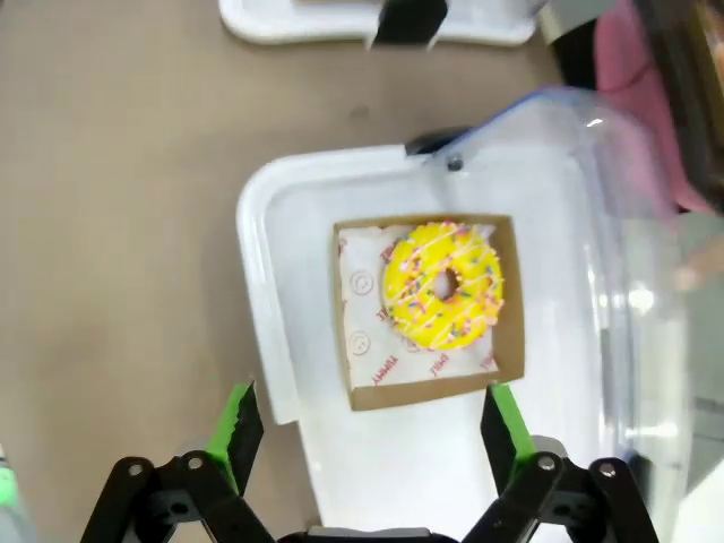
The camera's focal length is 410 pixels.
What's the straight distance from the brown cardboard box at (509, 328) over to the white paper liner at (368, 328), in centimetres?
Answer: About 11.3 centimetres
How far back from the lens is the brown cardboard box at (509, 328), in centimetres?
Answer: About 31.0 centimetres
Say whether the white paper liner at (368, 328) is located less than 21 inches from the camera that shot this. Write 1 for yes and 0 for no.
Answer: 1
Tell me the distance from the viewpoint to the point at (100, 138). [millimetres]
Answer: About 260 millimetres
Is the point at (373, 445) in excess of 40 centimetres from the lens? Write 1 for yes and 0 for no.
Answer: 0
